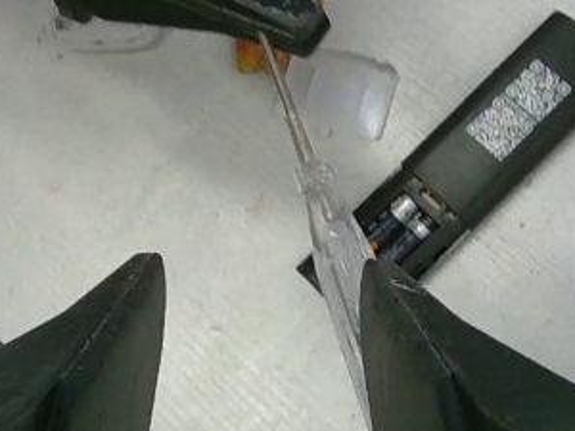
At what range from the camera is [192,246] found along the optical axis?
1.092 ft

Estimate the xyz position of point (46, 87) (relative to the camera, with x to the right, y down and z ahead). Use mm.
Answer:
(-118, -63, 366)

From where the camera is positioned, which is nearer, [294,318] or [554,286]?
[554,286]

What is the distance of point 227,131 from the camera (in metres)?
0.339

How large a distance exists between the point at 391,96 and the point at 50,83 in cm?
16.7

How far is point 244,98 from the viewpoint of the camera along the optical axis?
1.117 ft

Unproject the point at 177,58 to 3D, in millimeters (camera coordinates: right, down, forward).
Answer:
(-52, -74, 352)

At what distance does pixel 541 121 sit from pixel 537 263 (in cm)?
5.5

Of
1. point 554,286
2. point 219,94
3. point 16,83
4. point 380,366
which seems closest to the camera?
point 380,366

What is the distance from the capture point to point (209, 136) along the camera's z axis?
341 mm

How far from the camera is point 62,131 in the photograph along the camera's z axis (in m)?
0.359

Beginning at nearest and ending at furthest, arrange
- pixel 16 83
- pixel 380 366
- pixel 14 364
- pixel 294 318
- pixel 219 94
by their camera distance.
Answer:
pixel 14 364
pixel 380 366
pixel 294 318
pixel 219 94
pixel 16 83

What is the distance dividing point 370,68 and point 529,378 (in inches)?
9.84

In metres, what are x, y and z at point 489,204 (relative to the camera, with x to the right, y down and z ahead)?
(0.078, -0.005, 0.295)

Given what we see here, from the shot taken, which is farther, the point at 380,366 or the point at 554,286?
the point at 554,286

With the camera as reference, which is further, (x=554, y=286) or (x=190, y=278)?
(x=190, y=278)

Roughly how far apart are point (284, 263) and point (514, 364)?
23.0 cm

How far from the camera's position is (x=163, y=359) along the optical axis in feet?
1.069

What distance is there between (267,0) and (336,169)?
0.134 m

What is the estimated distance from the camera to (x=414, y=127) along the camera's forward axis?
1.049 feet

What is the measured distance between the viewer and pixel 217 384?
0.319 m

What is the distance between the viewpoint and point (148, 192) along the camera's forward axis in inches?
13.49
